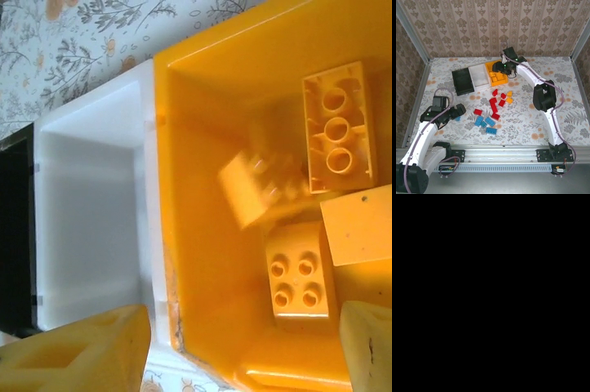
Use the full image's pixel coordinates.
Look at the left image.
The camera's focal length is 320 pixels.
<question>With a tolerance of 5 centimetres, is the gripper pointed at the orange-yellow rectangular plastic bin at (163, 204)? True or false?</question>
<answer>true</answer>
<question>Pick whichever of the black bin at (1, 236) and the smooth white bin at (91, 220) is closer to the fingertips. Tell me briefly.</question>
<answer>Should be the smooth white bin.</answer>
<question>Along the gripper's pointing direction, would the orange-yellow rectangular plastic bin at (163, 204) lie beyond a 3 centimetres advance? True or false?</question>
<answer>true</answer>
